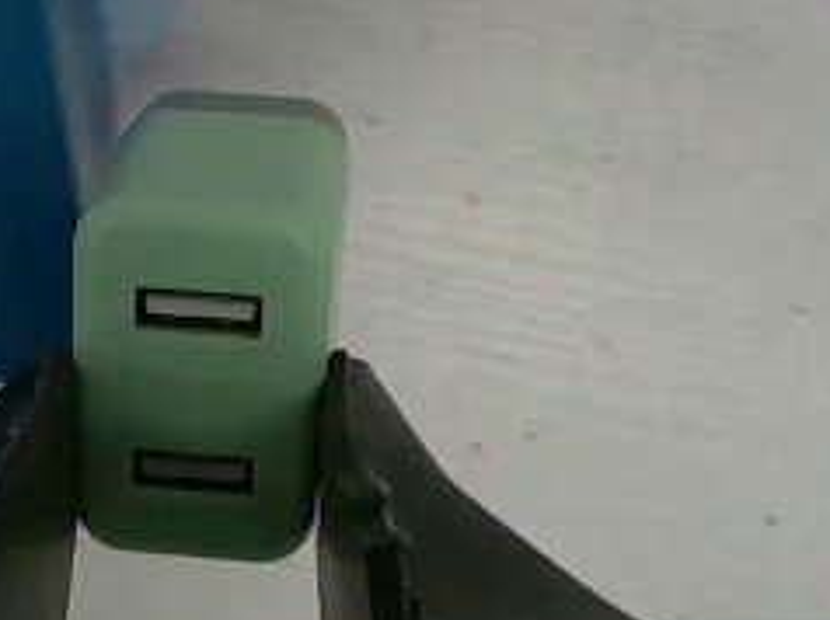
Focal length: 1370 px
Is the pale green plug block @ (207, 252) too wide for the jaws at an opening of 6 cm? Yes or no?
No.
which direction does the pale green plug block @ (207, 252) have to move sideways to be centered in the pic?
right
